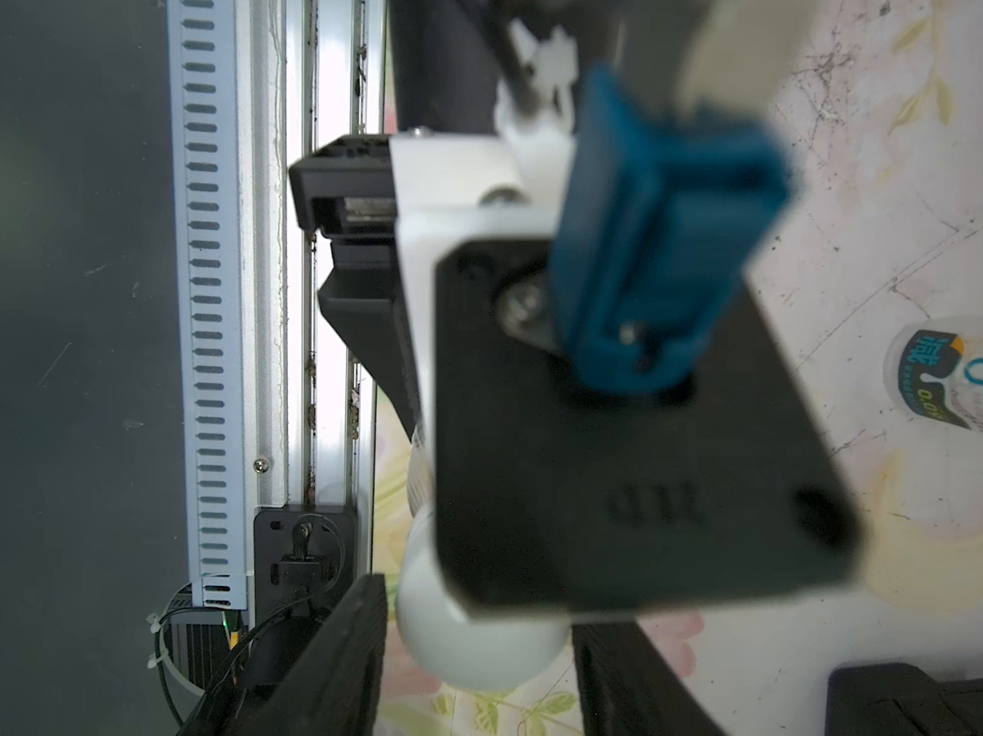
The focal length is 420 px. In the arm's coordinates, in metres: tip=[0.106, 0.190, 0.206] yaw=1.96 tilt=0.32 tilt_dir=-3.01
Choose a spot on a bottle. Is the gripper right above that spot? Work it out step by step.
Bottle: pixel (964, 357)
Going straight down, the gripper lands at: (452, 385)
Error right in the picture ≈ 0.309 m
Error up in the picture ≈ 0.027 m
Picture right, in the arm's axes = (cos(yaw), sin(yaw)) = (cos(1.96), sin(1.96)) = (-0.379, 0.925)
Picture up, in the arm's axes = (-sin(yaw), cos(yaw)) = (-0.925, -0.379)
Move = error right * picture right + error up * picture up = 0.309 * (-0.379, 0.925) + 0.027 * (-0.925, -0.379) = (-0.142, 0.276) m
Target = tip + move = (0.106, 0.190) + (-0.142, 0.276) = (-0.036, 0.466) m
Distance to move = sqrt((-0.142)^2 + 0.276^2) = 0.310 m
Lined up (within 0.02 m)? 0.310 >= 0.02, so no
